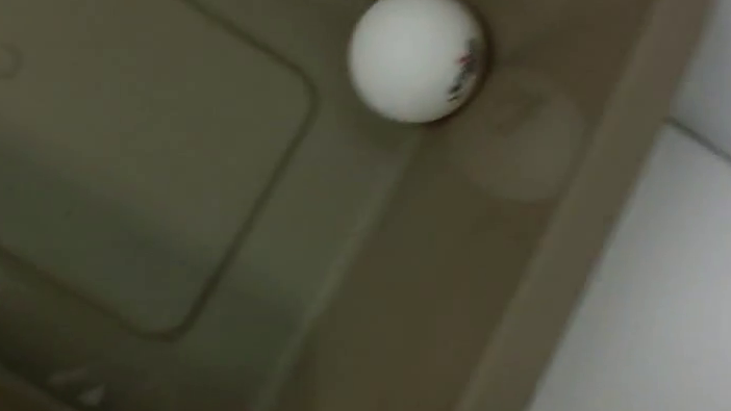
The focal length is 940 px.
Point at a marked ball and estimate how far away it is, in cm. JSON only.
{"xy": [417, 55], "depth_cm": 26.7}
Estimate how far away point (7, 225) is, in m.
0.273
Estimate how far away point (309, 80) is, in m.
0.299
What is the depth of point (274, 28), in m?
0.299
